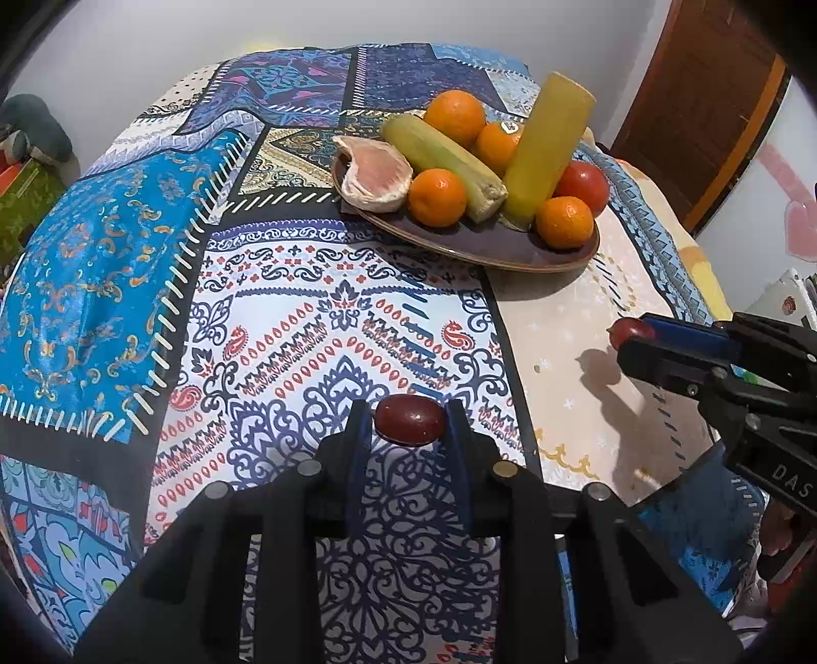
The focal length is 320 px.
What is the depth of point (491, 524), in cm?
6.2
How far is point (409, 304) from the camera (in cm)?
15.6
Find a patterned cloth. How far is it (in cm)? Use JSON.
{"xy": [317, 326], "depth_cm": 14.5}
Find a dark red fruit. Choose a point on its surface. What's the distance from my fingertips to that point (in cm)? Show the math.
Where the fingertips would meet: pixel (408, 411), depth ≈ 13.1 cm
Dark red fruit: pixel (410, 419), depth ≈ 11.6 cm
Ahead = object depth - fingertip depth = 11.6 - 13.1 = -1.5 cm
Right of the fingertips ≈ 0.1 cm
Down from the fingertips ≈ -0.1 cm
Distance = sqrt(ahead^2 + right^2 + down^2) = sqrt((-1.5)^2 + 0.1^2 + (-0.1)^2) = 1.5 cm
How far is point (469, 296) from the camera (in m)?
0.166
